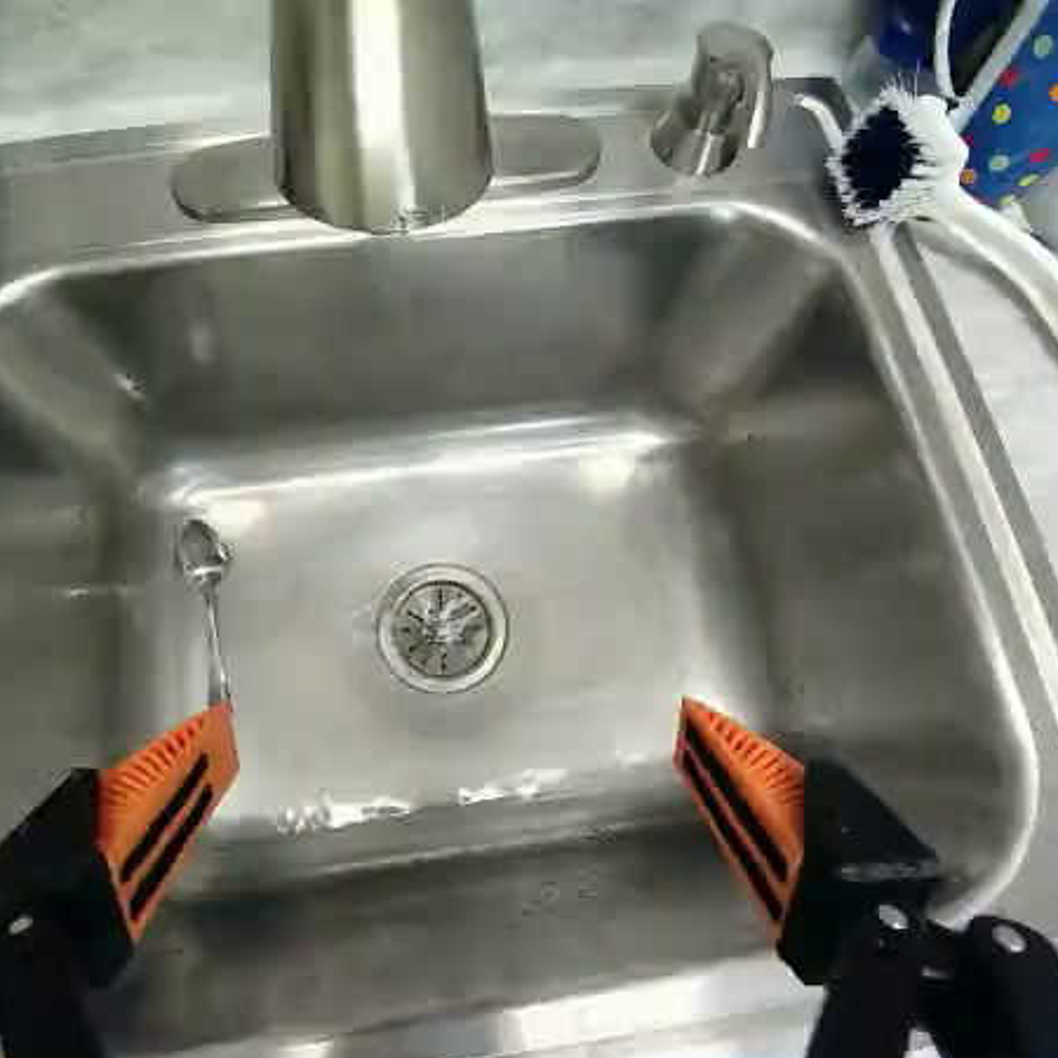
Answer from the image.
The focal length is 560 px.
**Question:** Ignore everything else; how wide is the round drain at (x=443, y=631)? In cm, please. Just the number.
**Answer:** 11.2

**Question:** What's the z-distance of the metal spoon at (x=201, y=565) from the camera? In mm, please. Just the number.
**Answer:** 484

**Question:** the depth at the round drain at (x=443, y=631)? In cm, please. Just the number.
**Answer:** 49.0

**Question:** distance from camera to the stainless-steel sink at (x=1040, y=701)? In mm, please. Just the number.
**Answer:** 274

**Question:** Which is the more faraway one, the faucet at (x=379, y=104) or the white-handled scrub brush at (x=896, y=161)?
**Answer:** white-handled scrub brush

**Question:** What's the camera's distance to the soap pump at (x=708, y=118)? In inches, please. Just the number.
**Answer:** 13.1

